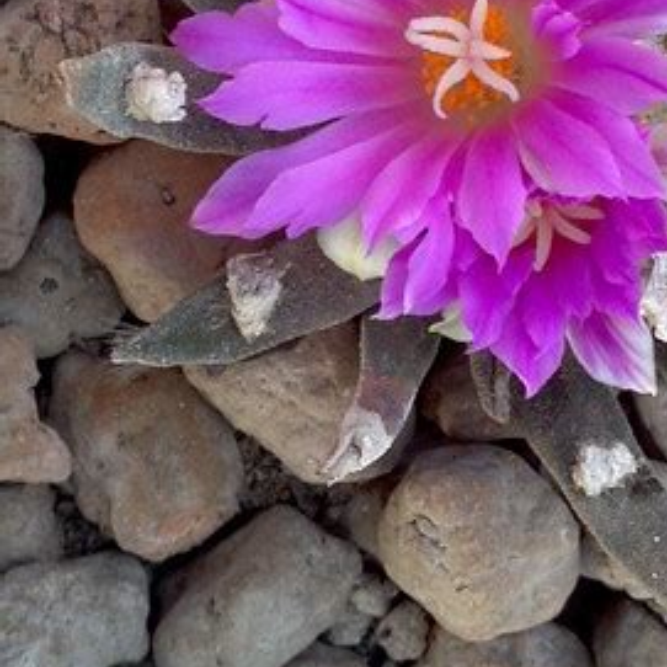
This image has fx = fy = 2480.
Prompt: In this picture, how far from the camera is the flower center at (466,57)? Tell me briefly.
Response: Roughly 19.9 centimeters from the viewpoint.

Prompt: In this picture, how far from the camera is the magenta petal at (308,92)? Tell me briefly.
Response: Roughly 20.3 centimeters from the viewpoint.

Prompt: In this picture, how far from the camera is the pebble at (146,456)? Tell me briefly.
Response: Roughly 25.5 centimeters from the viewpoint.

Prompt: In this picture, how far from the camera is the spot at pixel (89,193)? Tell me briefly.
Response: Roughly 25.0 centimeters from the viewpoint.

